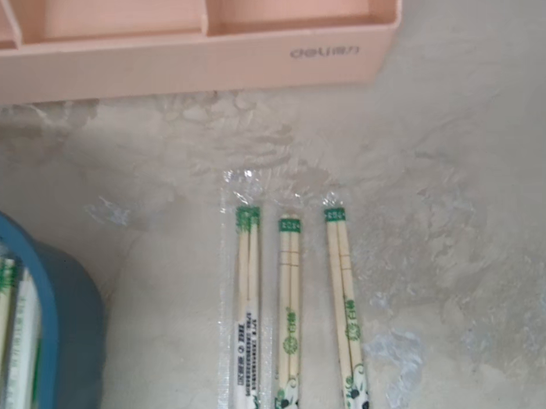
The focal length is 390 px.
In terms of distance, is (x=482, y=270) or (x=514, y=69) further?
(x=514, y=69)

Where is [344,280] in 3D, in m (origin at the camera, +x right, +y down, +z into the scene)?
(0.036, 0.036, 0.196)

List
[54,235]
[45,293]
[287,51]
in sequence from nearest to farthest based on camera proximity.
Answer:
[45,293] → [287,51] → [54,235]

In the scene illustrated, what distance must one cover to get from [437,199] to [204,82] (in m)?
0.135

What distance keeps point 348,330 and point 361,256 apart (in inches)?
1.42

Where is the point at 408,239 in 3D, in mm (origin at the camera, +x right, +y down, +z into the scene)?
(71, 18, 204)

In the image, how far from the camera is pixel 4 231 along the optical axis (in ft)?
0.461

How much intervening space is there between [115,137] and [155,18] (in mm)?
62

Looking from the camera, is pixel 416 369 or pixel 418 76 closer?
pixel 416 369

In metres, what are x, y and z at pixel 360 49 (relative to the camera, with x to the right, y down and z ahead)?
(0.041, -0.066, 0.186)

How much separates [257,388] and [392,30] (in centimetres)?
16.4

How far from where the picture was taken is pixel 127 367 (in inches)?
7.51

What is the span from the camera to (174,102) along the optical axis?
8.69 inches

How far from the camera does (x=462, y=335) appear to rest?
193mm

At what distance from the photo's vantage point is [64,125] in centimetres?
21.9

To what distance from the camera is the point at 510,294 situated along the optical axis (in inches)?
7.74

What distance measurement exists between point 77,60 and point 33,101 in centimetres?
5.4

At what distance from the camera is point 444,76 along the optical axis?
222 millimetres

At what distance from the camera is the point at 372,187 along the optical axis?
0.688ft

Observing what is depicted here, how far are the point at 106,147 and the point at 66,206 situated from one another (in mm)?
36

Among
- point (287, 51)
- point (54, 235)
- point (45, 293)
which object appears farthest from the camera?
point (54, 235)

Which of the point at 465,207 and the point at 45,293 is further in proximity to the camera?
the point at 465,207

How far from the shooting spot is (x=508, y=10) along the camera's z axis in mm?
229
